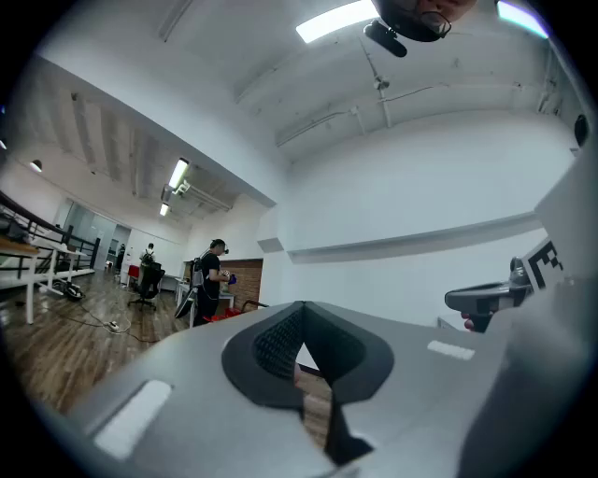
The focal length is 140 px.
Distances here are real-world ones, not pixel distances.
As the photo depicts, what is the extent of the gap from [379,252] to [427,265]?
992mm

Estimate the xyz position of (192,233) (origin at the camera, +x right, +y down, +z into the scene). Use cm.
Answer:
(-941.7, -8.6, 1048.5)

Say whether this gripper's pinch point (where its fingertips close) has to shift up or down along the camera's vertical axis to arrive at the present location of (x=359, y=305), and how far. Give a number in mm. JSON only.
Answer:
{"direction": "down", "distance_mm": 1429}

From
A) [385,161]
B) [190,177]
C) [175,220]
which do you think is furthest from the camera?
[175,220]

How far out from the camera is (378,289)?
2.566 metres

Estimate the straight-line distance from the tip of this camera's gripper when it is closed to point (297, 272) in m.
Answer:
3.792

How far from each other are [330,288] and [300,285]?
0.838 metres

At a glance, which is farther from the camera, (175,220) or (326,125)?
(175,220)

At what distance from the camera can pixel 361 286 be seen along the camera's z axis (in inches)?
109.80

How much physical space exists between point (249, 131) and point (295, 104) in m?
1.558

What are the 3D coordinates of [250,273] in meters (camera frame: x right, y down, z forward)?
(-1.934, 1.439, 5.068)

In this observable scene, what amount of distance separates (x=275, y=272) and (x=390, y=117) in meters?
5.247

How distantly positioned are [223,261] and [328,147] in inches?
261.84

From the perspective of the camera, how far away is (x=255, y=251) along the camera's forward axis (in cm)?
485.3

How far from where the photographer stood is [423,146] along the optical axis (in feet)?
7.979

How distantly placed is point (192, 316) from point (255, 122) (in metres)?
6.496

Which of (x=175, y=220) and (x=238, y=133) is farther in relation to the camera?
(x=175, y=220)

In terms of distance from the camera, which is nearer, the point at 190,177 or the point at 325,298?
the point at 325,298

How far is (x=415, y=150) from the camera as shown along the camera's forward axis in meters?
2.547

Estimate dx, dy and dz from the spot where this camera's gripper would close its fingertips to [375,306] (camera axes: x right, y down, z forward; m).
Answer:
(1.448, 1.391, 2.384)

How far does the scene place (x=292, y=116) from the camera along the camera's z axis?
3595mm

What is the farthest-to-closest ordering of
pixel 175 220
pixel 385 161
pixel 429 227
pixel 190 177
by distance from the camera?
pixel 175 220
pixel 190 177
pixel 385 161
pixel 429 227

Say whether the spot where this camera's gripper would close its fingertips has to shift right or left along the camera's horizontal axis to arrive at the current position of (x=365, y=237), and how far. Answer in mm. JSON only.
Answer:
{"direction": "right", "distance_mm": 1278}

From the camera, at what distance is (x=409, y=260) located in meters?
2.395

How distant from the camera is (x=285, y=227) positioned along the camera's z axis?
3988 mm

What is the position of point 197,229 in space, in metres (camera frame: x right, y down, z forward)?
(-8.537, -0.464, 10.067)

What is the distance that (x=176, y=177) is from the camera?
4.977 metres
